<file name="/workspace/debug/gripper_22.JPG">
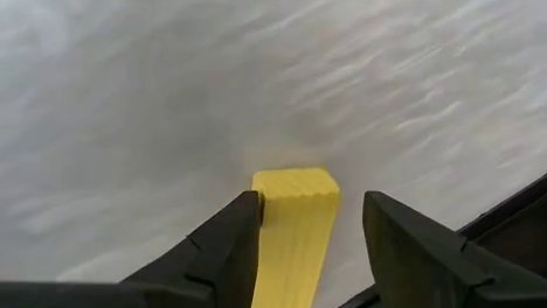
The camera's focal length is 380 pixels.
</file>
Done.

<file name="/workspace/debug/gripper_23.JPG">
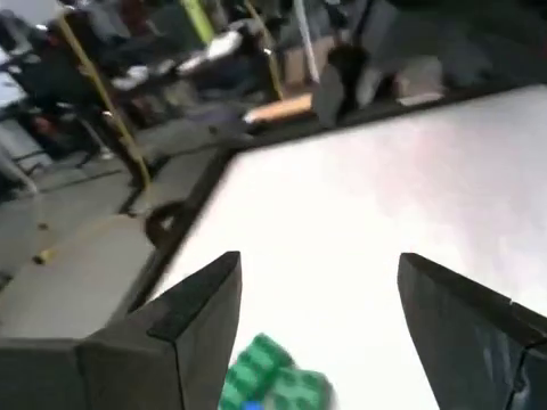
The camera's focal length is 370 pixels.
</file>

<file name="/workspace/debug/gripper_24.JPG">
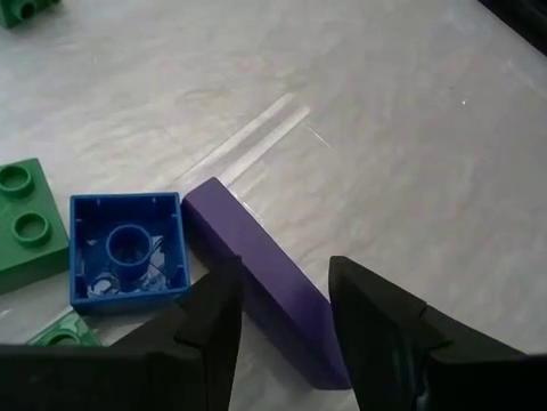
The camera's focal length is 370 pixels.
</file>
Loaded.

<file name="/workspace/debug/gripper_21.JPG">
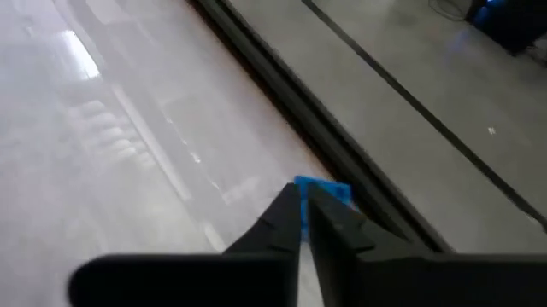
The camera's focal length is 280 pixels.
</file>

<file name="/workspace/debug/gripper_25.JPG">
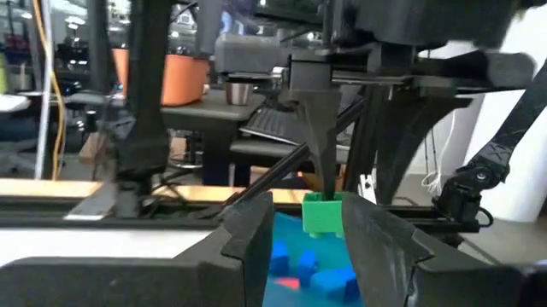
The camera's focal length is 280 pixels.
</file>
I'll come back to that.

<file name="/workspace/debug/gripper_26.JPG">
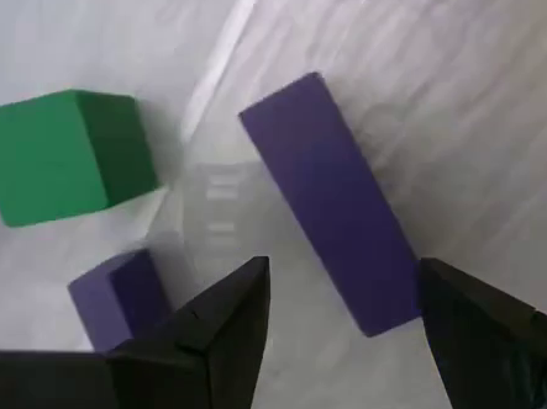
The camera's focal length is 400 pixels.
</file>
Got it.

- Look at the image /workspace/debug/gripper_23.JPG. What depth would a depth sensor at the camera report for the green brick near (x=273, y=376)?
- Approx. 27.1cm
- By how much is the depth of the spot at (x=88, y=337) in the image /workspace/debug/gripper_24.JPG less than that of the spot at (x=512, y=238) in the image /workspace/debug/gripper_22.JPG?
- 9.0cm
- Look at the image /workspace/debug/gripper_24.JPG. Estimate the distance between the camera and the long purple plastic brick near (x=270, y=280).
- Approx. 11.4cm
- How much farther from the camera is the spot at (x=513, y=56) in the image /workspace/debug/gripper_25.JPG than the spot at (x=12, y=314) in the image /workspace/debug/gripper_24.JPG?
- 5.4cm
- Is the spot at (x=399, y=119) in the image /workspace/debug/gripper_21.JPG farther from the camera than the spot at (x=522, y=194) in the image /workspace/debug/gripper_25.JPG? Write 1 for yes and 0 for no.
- 0
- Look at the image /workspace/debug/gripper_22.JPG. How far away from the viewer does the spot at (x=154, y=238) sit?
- Approx. 12.7cm
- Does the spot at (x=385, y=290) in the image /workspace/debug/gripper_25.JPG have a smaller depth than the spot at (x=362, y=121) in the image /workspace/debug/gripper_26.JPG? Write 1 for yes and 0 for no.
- 1
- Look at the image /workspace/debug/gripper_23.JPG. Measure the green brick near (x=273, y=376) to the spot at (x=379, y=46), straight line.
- Approx. 23.0cm
